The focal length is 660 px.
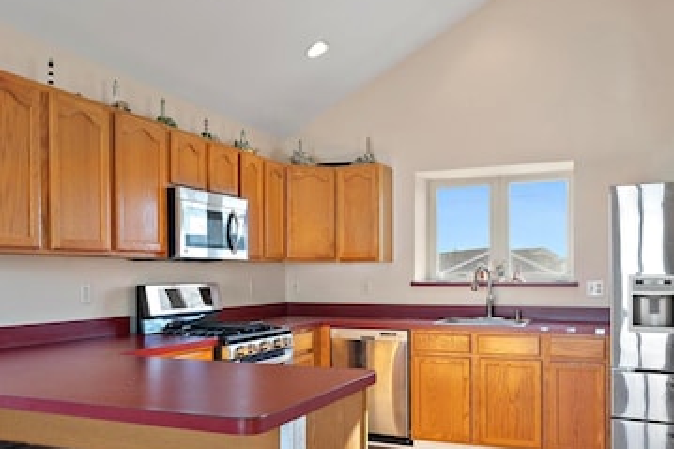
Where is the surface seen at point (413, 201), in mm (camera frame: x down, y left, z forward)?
(-163, -585, 5112)

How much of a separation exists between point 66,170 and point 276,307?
268 cm

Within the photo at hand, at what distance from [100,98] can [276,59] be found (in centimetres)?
125

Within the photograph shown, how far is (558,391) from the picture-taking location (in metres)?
4.10

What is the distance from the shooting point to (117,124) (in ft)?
10.8

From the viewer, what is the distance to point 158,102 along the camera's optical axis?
157 inches

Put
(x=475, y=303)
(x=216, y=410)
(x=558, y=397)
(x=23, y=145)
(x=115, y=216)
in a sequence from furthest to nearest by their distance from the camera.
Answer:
(x=475, y=303) → (x=558, y=397) → (x=115, y=216) → (x=23, y=145) → (x=216, y=410)

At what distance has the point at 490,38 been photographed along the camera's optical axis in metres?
4.95

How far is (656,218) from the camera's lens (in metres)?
3.75

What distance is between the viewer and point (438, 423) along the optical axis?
4391 millimetres

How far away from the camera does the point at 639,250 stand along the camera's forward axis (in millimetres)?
3783

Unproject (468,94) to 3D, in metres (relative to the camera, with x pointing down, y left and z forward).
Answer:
(-0.94, -0.96, 4.99)

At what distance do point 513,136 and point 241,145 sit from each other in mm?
1948

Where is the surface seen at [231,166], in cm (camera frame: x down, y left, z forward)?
(-37, 69, 435)

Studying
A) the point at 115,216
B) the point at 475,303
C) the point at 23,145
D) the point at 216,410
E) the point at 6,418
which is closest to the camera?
the point at 216,410

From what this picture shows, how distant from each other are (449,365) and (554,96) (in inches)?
78.9

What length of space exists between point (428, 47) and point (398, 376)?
246 centimetres

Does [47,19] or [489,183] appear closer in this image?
[47,19]

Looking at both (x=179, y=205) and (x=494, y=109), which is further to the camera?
(x=494, y=109)

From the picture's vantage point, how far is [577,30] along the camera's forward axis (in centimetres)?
471

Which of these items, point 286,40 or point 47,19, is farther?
point 286,40

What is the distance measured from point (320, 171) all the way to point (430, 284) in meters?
1.19

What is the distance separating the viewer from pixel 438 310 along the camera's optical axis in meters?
4.96
